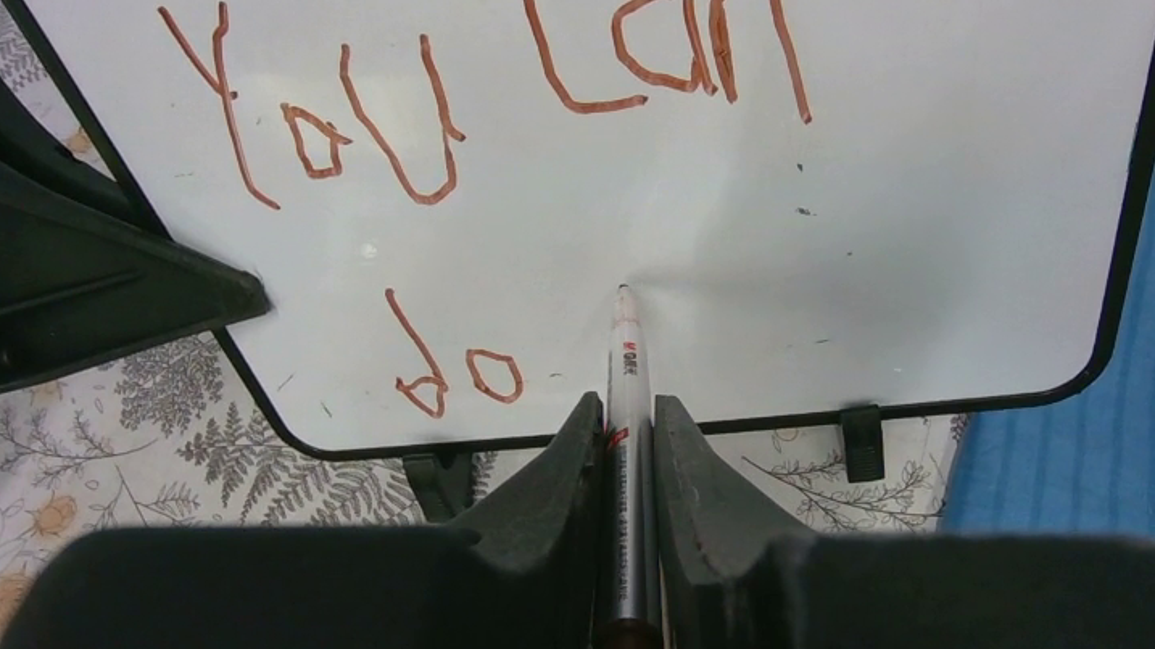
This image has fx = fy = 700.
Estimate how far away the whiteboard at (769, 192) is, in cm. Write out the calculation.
Real size ~ 29.4 cm
Endpoints: (144, 192), (1123, 192)
Size in the image = 1123 - 144 = 979 px
Distance from the camera = focal length * real size / size in the image = 700 * 29.4 / 979 = 21.0 cm
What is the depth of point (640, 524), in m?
0.106
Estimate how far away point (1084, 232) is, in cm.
19.8
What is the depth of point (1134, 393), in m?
0.243
